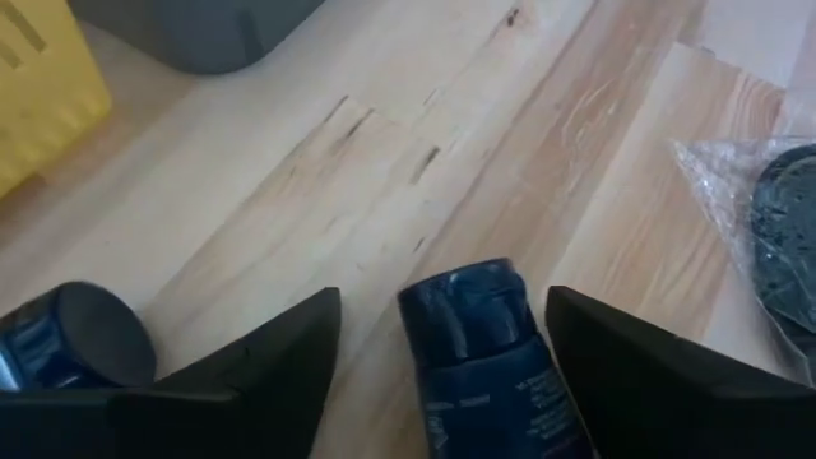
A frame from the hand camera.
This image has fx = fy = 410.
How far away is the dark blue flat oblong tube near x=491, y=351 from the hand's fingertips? 26 millimetres
